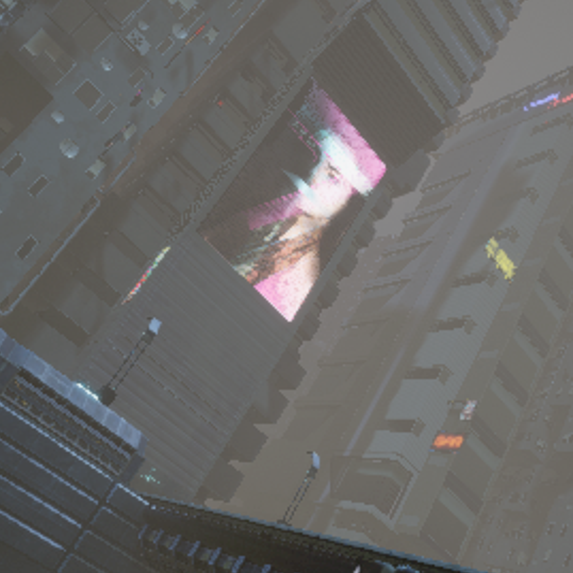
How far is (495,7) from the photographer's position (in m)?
54.3

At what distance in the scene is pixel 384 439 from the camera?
6060cm

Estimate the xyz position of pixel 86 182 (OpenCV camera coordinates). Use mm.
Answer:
(-10757, -5359, 38598)

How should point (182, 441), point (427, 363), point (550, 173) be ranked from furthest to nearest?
point (550, 173)
point (427, 363)
point (182, 441)

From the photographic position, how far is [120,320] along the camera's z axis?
120ft

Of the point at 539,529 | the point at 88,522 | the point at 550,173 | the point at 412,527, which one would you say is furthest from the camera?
the point at 550,173

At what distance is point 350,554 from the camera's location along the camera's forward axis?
1573 centimetres

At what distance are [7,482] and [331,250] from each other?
29920 millimetres

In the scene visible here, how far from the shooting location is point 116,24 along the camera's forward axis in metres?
41.2

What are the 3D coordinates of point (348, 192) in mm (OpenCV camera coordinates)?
(5365, -7589, 59596)

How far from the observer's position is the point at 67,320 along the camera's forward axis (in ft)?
127

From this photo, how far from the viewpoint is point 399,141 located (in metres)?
49.3

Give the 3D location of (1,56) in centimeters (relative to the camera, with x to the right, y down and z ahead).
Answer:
(-1448, -1139, 3754)

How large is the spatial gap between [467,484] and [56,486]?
44175 millimetres

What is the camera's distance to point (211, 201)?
41.1 metres

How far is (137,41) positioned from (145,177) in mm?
7404

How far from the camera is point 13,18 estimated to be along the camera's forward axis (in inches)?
1406

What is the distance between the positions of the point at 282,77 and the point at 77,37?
14575mm

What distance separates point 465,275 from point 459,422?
17551mm

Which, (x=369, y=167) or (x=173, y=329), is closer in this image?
(x=173, y=329)

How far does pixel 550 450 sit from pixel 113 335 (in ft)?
180

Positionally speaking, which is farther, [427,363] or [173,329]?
[427,363]

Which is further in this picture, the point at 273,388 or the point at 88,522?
the point at 273,388
